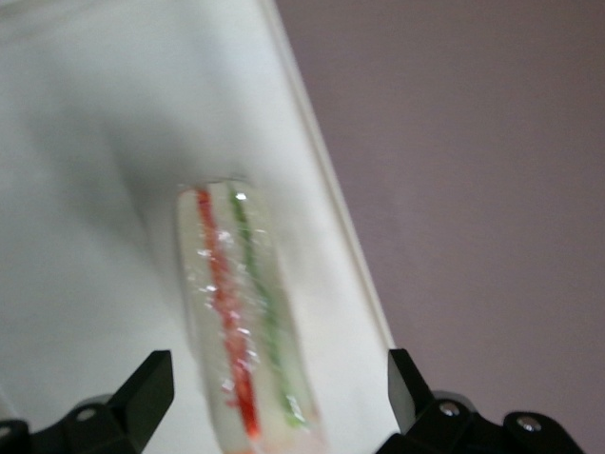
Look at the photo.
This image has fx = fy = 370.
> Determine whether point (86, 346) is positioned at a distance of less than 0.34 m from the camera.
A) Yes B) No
A
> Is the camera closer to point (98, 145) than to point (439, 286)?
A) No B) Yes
B
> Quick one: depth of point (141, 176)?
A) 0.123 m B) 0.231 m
B
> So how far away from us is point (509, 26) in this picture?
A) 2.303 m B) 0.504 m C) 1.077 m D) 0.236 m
D
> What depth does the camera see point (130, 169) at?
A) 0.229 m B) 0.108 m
A
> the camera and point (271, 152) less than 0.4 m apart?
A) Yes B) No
A
